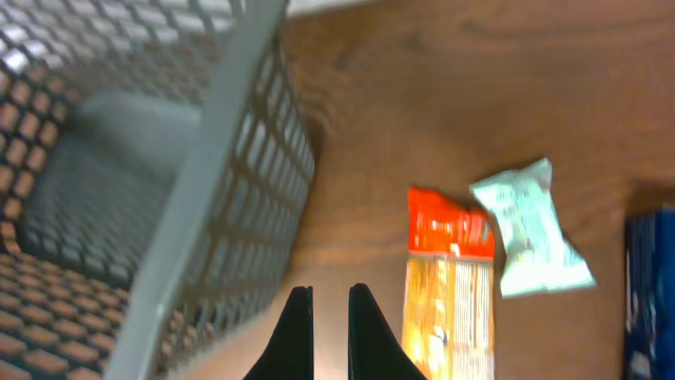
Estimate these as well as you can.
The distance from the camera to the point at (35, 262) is 40.9 cm.
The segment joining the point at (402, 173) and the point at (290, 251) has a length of 15.9 cm.
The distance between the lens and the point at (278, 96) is 22.0 cm.
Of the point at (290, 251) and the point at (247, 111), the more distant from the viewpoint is the point at (290, 251).
